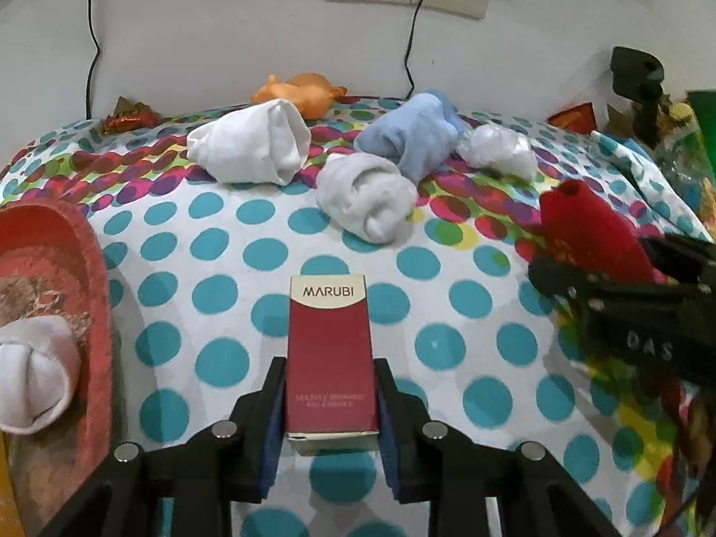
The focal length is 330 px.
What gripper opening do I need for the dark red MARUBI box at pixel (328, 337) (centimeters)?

2.7 cm wide.

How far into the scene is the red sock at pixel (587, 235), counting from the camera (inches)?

Roughly 5.4 in.

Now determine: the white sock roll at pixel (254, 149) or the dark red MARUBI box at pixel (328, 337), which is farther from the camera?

I think the white sock roll.

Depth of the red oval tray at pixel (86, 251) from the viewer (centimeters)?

The red oval tray at pixel (86, 251) sits about 12.4 cm away.

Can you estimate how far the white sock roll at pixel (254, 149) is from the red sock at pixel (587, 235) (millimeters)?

It comes to 197 mm.

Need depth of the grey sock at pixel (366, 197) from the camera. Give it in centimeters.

About 16.7 cm.

